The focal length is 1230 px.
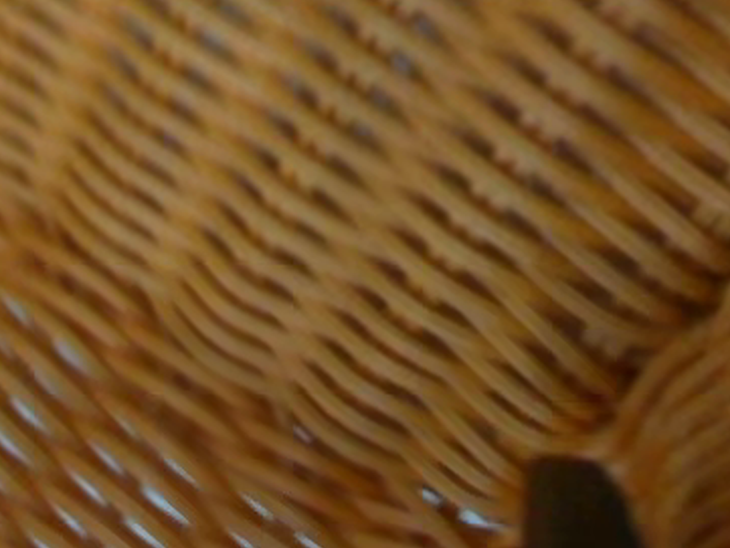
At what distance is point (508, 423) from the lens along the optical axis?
0.173 m

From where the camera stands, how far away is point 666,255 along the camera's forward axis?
0.514 feet

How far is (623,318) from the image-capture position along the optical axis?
0.161 meters

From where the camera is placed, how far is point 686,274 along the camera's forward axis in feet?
0.512
